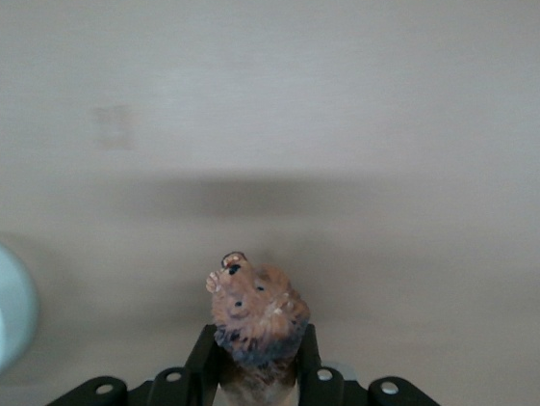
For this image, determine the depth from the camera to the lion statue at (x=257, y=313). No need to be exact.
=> The camera is 12 centimeters from the lion statue at (x=257, y=313).
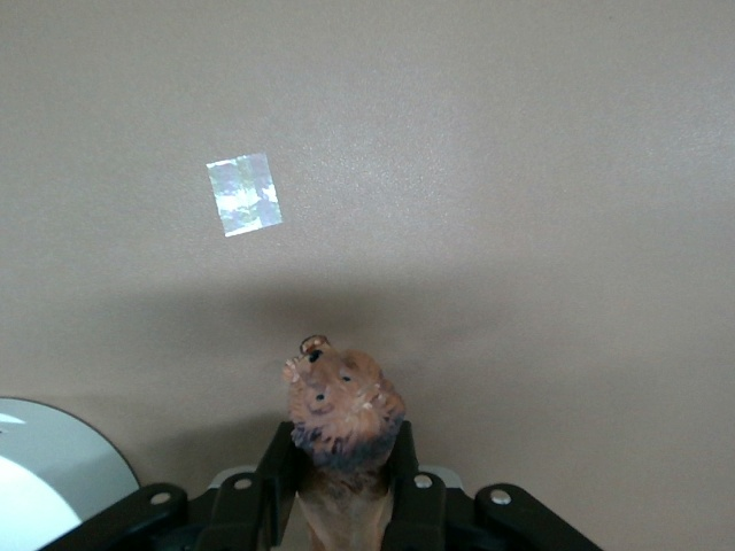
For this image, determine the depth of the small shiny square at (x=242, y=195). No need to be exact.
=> The camera is 18 centimeters from the small shiny square at (x=242, y=195).
